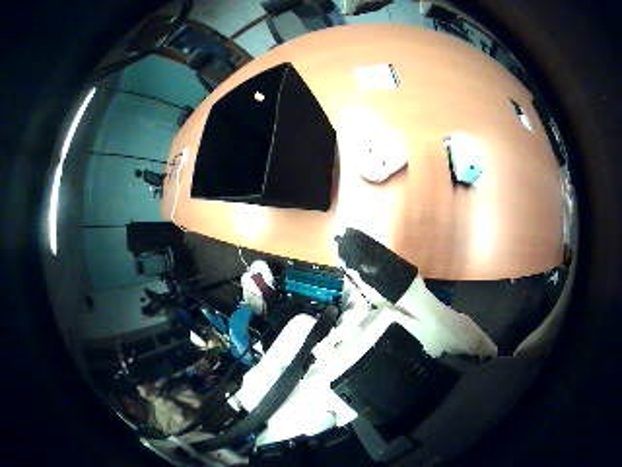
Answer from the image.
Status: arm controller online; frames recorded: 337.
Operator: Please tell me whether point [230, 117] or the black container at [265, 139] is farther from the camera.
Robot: The black container at [265, 139]
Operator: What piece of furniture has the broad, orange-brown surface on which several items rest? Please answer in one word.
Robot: Table
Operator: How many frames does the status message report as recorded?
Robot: 337 frames
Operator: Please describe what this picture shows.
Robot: A fisheye view shows a room with a wooden-topped table holding a black box-like object and several small, light-coloured items, with white and black equipment in the foreground.
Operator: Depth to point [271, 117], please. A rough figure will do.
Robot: 0.38 m
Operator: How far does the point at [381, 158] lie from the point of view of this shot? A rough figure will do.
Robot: 0.29 m
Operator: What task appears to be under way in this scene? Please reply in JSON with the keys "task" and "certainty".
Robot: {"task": "possibly handling or sorting small items on a table beside a black box-like object", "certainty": "low"}
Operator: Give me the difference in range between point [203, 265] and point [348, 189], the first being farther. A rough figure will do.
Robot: 1.93 m
